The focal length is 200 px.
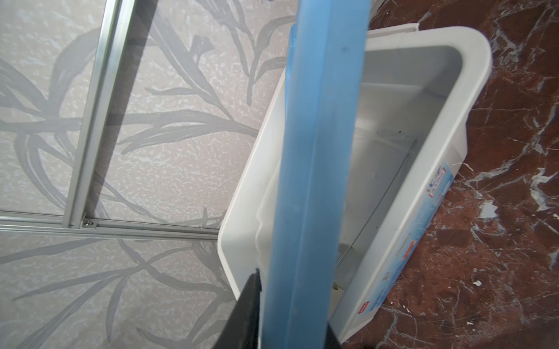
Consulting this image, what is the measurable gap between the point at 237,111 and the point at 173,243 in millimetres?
446

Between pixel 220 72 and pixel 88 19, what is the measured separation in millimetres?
207

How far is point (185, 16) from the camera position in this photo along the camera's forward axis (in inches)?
13.57

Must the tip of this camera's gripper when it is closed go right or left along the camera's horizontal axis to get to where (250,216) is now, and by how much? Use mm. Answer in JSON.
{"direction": "left", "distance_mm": 51}

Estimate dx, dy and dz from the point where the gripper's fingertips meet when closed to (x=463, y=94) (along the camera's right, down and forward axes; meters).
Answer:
(0.124, -0.101, 0.036)

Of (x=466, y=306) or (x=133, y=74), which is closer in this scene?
(x=466, y=306)

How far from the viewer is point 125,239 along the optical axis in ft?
1.816

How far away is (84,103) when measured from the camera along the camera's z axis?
366 mm

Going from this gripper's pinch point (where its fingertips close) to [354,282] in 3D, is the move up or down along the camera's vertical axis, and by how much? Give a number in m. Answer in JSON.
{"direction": "down", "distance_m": 0.031}

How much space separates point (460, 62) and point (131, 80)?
479 millimetres

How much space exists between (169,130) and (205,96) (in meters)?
0.114

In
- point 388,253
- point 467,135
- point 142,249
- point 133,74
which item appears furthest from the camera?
point 142,249

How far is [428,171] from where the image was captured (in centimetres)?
13.6

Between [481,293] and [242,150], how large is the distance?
0.511m

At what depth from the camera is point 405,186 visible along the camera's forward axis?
0.476 feet

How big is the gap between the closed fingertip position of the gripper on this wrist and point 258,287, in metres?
0.011

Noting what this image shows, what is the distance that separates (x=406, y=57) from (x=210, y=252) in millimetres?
706

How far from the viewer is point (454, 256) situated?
0.785 feet

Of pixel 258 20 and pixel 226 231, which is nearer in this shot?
pixel 226 231

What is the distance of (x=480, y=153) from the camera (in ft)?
0.791

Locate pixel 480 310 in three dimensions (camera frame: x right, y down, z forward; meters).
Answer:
(0.222, 0.140, 0.215)

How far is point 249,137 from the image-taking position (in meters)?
0.541

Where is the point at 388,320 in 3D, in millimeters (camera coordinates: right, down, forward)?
(154, 193, 275)

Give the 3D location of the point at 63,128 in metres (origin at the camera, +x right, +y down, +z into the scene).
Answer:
(-0.415, -0.081, 0.378)

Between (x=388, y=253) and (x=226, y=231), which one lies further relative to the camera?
(x=226, y=231)

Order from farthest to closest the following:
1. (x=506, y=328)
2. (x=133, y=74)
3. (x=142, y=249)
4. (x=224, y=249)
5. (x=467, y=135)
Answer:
1. (x=142, y=249)
2. (x=133, y=74)
3. (x=224, y=249)
4. (x=467, y=135)
5. (x=506, y=328)

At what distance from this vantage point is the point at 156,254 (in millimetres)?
575
